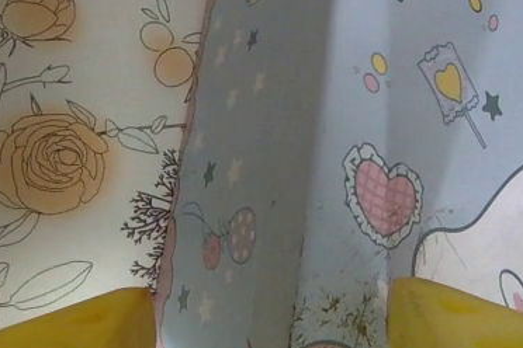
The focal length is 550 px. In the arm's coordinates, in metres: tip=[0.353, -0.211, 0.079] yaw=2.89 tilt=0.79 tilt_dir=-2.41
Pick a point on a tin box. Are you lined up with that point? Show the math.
Tin box: at (437, 97)
Spot straight below the gripper: (271, 311)
Error right in the image: about 0.033 m
Error up in the image: about 0.039 m
Image right, in the arm's axes = (cos(yaw), sin(yaw)) = (cos(2.89), sin(2.89)) = (-0.969, 0.249)
Image up, in the arm's axes = (-sin(yaw), cos(yaw)) = (-0.249, -0.969)
Move = error right * image right + error up * image up = 0.033 * (-0.969, 0.249) + 0.039 * (-0.249, -0.969) = (-0.042, -0.030) m
Goal = tip + move = (0.353, -0.211) + (-0.042, -0.030) = (0.311, -0.241) m
Length of the move = sqrt((-0.042)^2 + (-0.030)^2) = 0.052 m
Lined up (within 0.02 m)? 0.052 >= 0.02, so no
